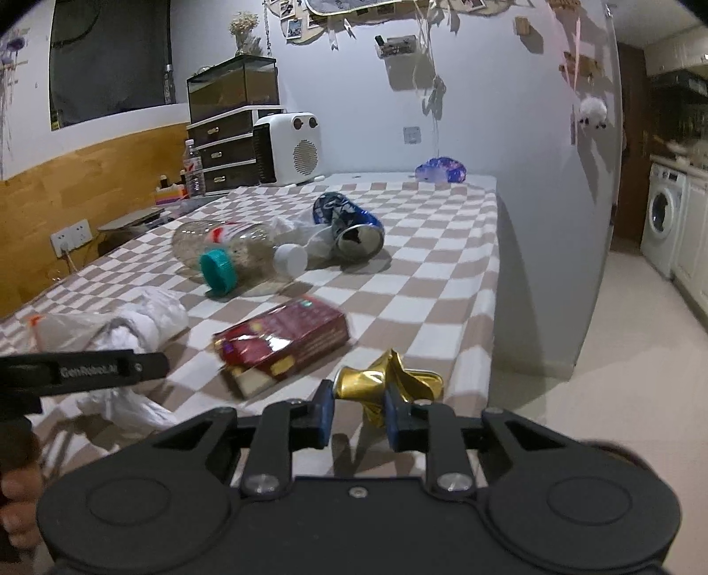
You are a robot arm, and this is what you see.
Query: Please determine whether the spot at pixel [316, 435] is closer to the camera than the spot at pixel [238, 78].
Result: yes
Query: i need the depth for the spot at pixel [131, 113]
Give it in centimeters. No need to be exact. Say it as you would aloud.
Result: ninety-four centimetres
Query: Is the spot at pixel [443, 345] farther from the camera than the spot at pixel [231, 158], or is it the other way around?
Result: the spot at pixel [231, 158]
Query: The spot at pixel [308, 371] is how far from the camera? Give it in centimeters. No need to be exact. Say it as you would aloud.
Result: twenty-two centimetres
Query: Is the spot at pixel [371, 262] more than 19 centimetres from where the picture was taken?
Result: yes
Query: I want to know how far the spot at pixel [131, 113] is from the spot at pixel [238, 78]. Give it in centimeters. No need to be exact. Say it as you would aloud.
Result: fifty-five centimetres
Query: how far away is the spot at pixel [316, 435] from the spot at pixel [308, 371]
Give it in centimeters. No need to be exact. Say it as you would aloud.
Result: thirteen centimetres
